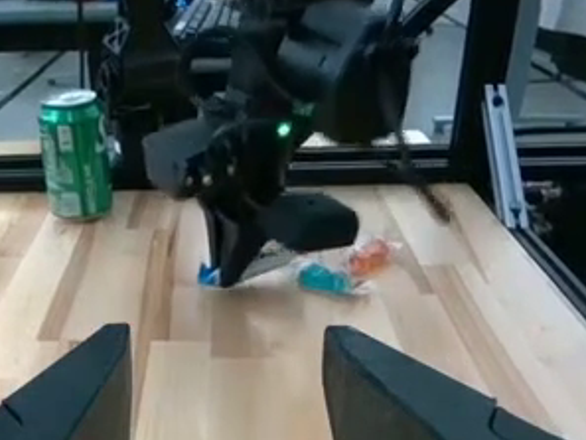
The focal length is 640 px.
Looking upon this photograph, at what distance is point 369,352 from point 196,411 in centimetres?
32.4

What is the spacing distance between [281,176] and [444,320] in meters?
0.166

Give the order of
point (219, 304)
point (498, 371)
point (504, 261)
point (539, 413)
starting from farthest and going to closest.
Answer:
point (504, 261) > point (219, 304) > point (498, 371) > point (539, 413)

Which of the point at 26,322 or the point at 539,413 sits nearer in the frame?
the point at 539,413

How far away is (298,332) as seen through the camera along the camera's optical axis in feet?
1.569

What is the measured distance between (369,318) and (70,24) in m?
0.743

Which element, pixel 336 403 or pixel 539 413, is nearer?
pixel 336 403

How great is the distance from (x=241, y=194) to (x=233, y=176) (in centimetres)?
2.1

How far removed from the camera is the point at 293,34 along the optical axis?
16.13 inches

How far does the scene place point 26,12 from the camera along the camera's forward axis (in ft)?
3.215

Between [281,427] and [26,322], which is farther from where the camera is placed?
[26,322]

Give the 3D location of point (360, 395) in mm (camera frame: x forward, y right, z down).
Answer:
(91, 9, 24)

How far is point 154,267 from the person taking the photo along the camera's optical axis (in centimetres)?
55.2

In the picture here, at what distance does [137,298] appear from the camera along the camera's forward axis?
0.505 meters

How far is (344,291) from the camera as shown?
1.741 ft

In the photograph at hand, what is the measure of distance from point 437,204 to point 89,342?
62.7 cm

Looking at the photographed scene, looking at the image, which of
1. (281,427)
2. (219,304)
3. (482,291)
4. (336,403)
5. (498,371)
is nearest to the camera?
(336,403)

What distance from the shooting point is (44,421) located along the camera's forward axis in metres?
0.065

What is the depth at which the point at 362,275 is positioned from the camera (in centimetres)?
55.6

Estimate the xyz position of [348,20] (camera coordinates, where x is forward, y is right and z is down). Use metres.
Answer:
(0.385, 0.030, -0.115)

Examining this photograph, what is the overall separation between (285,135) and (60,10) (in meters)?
0.710

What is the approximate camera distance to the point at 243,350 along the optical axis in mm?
454

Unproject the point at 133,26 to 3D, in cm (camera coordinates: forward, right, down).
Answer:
(61.1, -15.6, -18.9)
